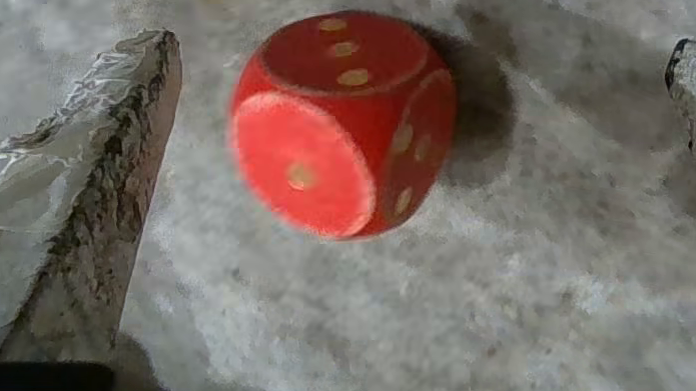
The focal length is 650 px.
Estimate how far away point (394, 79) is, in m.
0.166
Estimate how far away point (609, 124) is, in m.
0.177
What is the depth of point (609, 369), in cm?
22.4
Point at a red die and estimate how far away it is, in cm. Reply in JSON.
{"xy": [342, 123], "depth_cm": 15.8}
